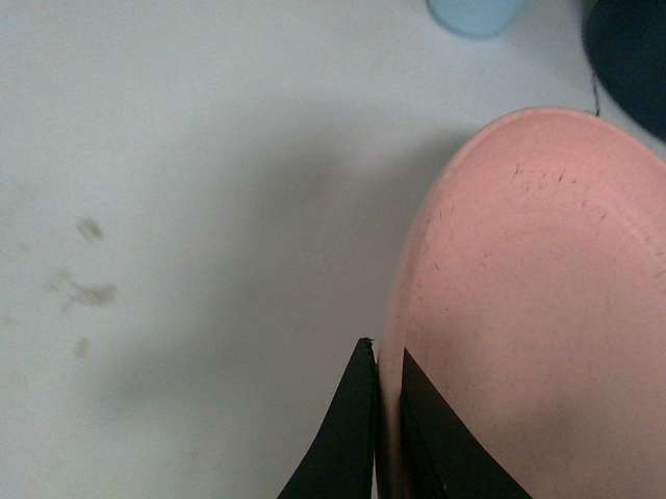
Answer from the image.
Of the two, pixel x=483, y=81 and pixel x=481, y=276, the one nearest the camera is pixel x=481, y=276.
Of the two, pixel x=420, y=227 and pixel x=453, y=58, the one nearest the camera is pixel x=420, y=227.
Of the two, pixel x=588, y=20 and pixel x=47, y=462, the one nearest the camera is pixel x=47, y=462.
Taking depth into account, pixel x=481, y=276 and pixel x=47, y=462 are one hundred sixty-six millimetres apart.
The direct distance between pixel x=483, y=81 and pixel x=296, y=25 works out to one hundred twenty millimetres.
